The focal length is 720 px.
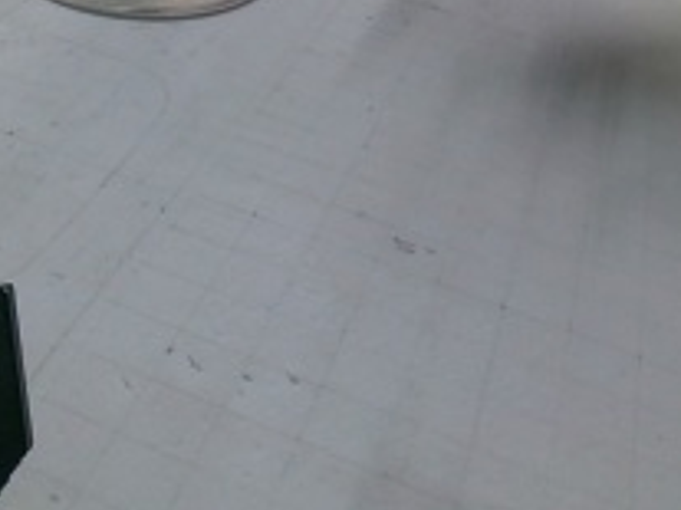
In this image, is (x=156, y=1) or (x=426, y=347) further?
(x=156, y=1)

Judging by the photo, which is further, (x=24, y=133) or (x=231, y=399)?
(x=24, y=133)

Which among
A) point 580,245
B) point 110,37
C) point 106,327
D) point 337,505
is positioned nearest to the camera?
point 337,505

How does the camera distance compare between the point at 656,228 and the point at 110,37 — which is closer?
the point at 656,228

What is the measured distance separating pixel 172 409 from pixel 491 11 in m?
0.308

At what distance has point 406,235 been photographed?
0.271 metres

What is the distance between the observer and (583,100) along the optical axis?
0.361 m

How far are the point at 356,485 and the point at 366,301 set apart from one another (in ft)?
0.223

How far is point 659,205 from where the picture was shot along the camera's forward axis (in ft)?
1.025

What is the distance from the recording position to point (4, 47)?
1.011 feet

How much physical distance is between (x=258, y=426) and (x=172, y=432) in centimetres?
2.4

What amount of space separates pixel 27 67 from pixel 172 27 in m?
0.073

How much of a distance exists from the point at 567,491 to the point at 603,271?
99mm

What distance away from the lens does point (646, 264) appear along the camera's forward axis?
284 mm

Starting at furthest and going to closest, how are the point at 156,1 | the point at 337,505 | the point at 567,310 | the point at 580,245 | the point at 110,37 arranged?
the point at 156,1 → the point at 110,37 → the point at 580,245 → the point at 567,310 → the point at 337,505

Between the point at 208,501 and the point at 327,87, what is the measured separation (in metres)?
0.205

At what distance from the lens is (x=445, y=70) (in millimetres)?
359

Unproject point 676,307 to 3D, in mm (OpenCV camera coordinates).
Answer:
(123, 20, 270)

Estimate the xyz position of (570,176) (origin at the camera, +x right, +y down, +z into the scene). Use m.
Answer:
(0.099, -0.034, 0.316)

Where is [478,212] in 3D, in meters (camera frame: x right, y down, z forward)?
(0.054, -0.017, 0.288)

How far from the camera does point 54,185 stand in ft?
0.839

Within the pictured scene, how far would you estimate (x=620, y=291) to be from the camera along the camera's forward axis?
27.1 centimetres

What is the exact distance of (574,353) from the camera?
246 mm
